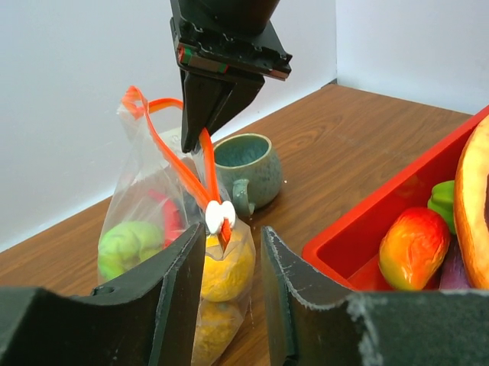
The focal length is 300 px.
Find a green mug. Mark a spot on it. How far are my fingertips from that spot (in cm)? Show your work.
Where the fingertips would meet: pixel (232, 234), depth ≈ 14.8 cm
Green mug: pixel (248, 167), depth ≈ 39.3 cm
Ahead = object depth − fingertip depth = 39.3 − 14.8 = 24.5 cm
Right of the fingertips ≈ 0.7 cm
Down from the fingertips ≈ -4.8 cm
Distance = √(ahead² + right² + down²) = √(24.5² + 0.7² + (-4.8)²) = 25.0 cm
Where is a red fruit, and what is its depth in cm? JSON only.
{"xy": [415, 244], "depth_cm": 28.1}
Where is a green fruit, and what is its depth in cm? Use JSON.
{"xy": [440, 202], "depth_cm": 32.9}
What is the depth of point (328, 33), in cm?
73.3
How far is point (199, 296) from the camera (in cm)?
12.7
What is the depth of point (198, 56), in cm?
17.7
